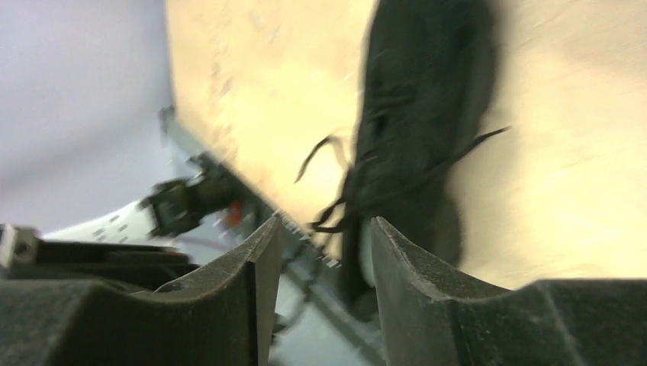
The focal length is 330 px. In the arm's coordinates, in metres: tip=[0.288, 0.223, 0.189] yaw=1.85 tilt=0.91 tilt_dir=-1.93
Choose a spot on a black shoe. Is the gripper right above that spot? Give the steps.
Black shoe: at (432, 49)
Spot straight below the gripper: (487, 146)
Offset right in the picture ≈ -0.021 m
Offset up in the picture ≈ 0.072 m
Picture right, in the arm's axes = (cos(yaw), sin(yaw)) = (cos(1.85), sin(1.85)) = (-0.276, 0.961)
Picture up, in the arm's axes = (-sin(yaw), cos(yaw)) = (-0.961, -0.276)
Move = offset right · picture right + offset up · picture up = -0.021 · (-0.276, 0.961) + 0.072 · (-0.961, -0.276) = (-0.063, -0.040) m
Target = tip + move = (0.288, 0.223) + (-0.063, -0.040) = (0.225, 0.183) m
Length of the move = √((-0.063)² + (-0.040)²) = 0.075 m
Lined up (within 0.02 m)? 0.075 ≥ 0.02, so no
